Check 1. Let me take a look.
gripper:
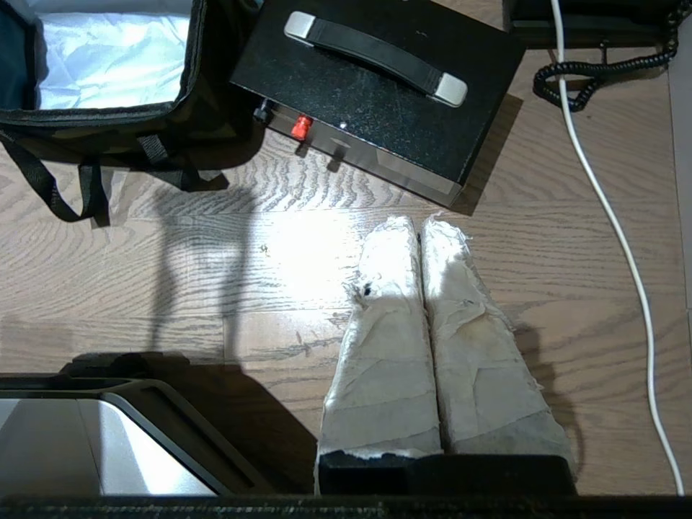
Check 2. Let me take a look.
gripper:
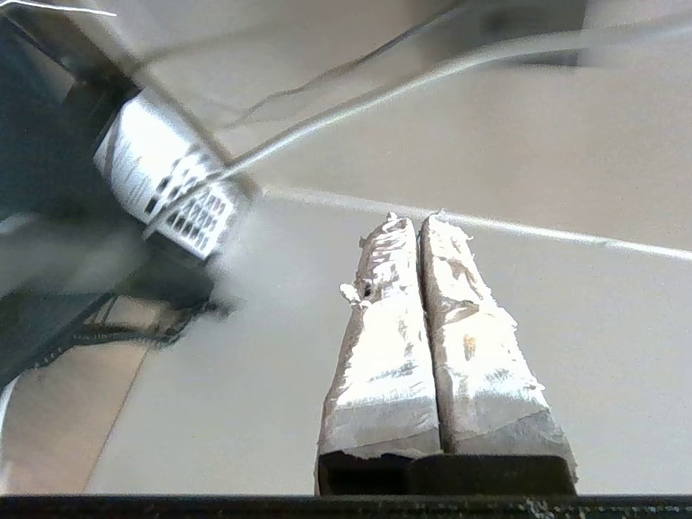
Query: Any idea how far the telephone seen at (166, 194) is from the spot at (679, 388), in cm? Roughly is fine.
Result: 49 cm.
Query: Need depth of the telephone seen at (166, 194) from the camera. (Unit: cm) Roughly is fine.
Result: 47 cm.
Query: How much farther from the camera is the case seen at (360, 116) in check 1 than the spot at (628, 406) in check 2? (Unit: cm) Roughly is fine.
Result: 12 cm.
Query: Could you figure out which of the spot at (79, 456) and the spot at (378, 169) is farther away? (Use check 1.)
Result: The spot at (378, 169).
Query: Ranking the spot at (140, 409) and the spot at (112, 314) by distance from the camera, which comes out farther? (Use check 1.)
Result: The spot at (112, 314).
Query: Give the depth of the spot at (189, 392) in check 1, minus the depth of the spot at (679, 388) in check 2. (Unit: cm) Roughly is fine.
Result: 27 cm.
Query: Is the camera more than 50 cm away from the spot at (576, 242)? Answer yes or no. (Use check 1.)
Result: Yes.
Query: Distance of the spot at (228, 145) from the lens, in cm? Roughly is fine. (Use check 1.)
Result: 65 cm.
